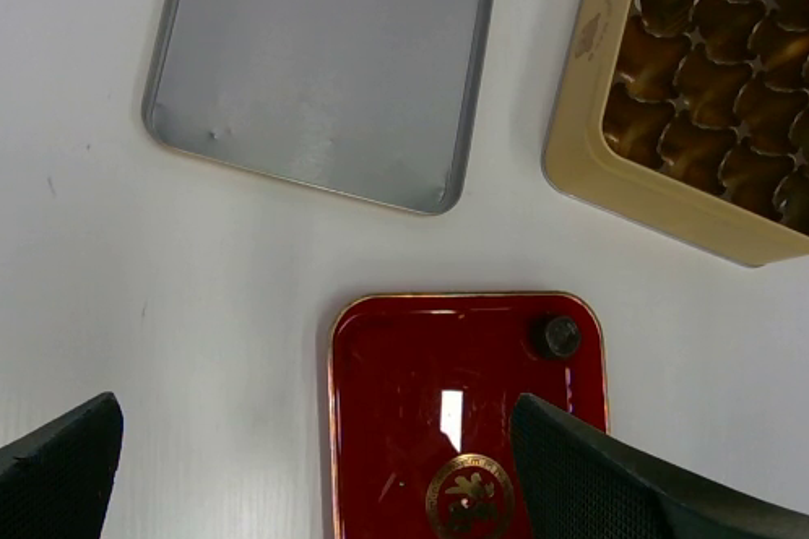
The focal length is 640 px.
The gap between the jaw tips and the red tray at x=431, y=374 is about 228 millimeters.
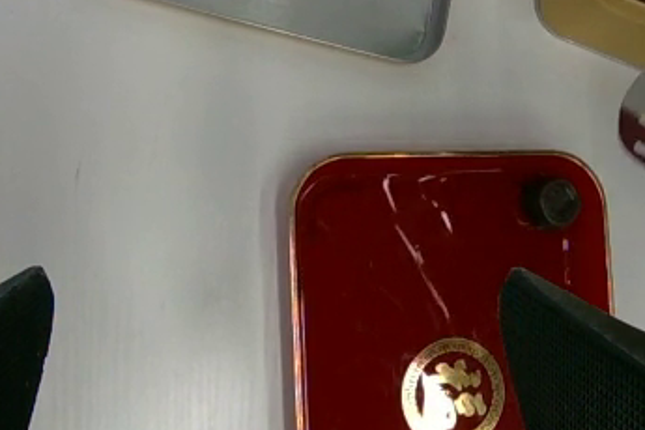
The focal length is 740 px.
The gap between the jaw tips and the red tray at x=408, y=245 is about 228 millimeters.
